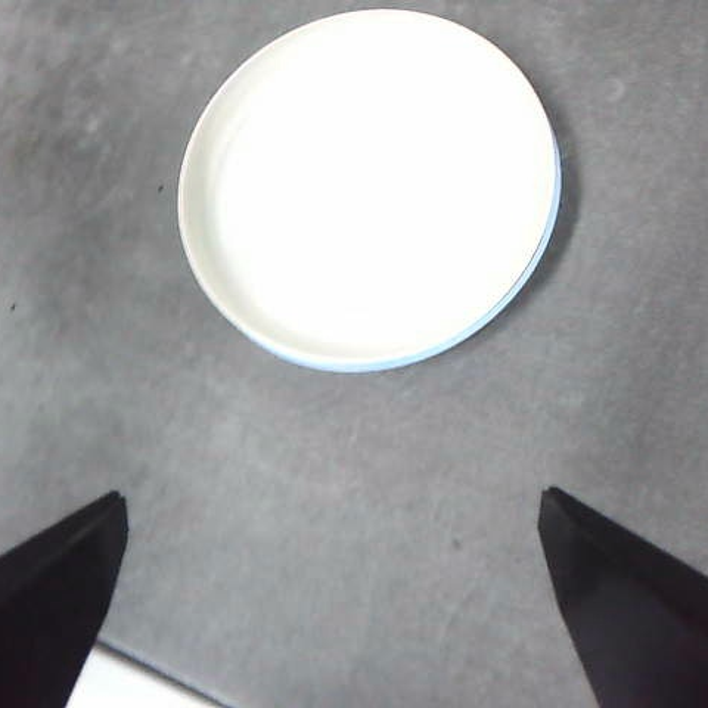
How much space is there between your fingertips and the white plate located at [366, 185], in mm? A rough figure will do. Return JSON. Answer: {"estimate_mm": 293}
